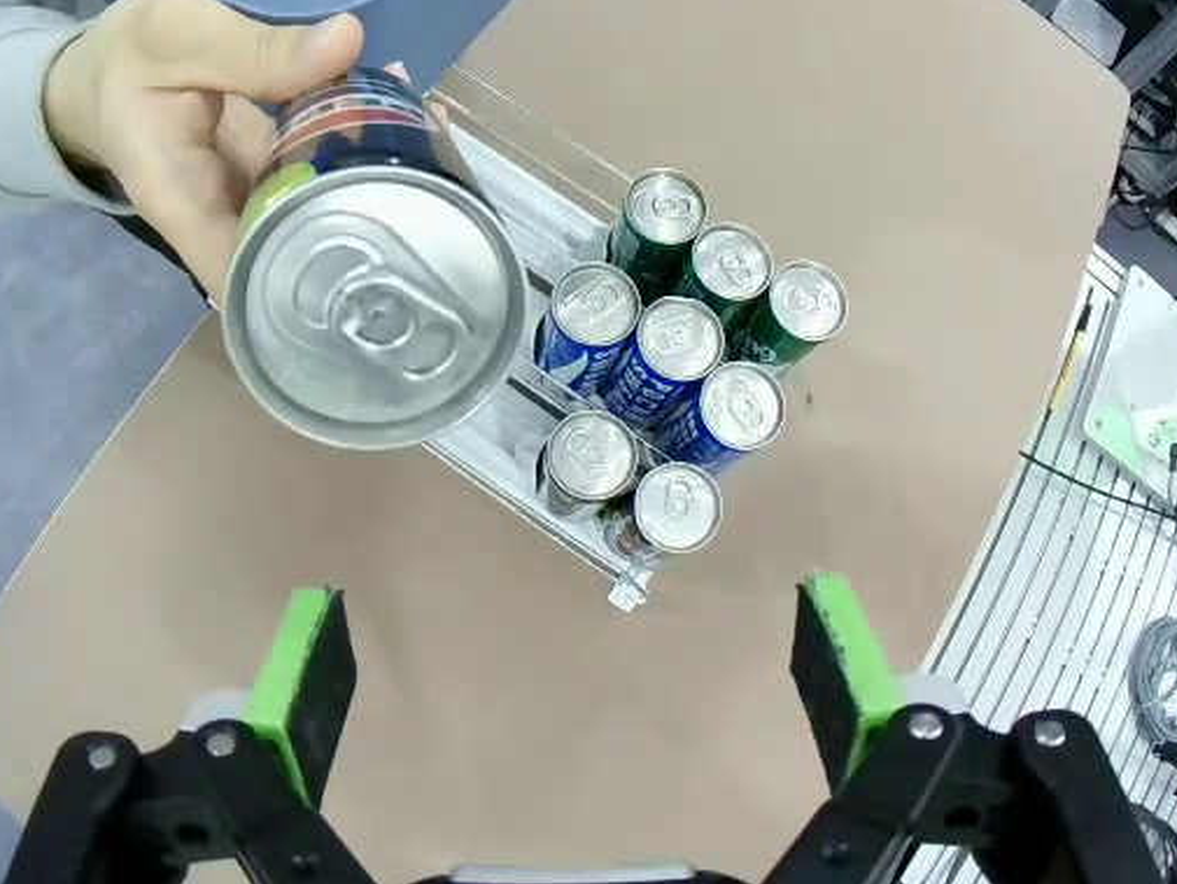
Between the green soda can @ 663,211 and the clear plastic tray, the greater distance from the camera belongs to the clear plastic tray.
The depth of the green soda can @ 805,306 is 49.5 centimetres.
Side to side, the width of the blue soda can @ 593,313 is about 4.8 centimetres.
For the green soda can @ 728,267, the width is 4.9 centimetres.
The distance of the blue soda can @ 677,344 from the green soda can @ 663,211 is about 8.5 centimetres.
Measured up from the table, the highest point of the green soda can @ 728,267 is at 14.3 centimetres.
